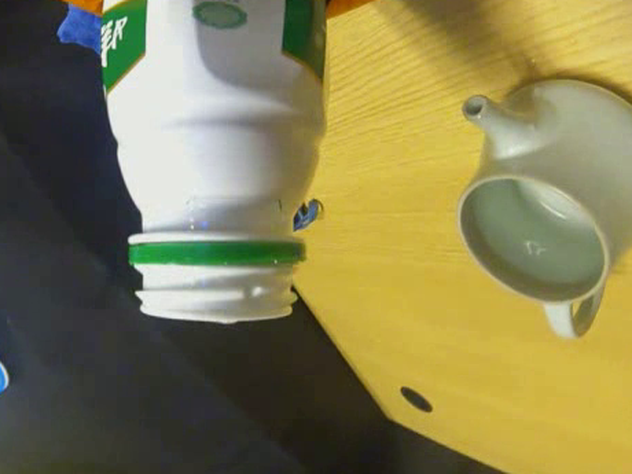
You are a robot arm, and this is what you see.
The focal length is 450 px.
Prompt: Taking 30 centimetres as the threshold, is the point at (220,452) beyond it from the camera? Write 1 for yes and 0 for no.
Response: 1

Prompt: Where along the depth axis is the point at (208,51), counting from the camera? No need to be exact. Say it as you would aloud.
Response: Seven centimetres

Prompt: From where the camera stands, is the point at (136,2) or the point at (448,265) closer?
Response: The point at (136,2)

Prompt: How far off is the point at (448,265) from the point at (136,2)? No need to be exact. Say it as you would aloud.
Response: Thirty-one centimetres

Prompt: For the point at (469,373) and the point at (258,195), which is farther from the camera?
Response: The point at (469,373)

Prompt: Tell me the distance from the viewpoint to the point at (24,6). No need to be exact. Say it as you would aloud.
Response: Thirty-six centimetres

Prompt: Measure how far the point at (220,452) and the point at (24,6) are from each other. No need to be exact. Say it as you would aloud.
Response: Seventy centimetres

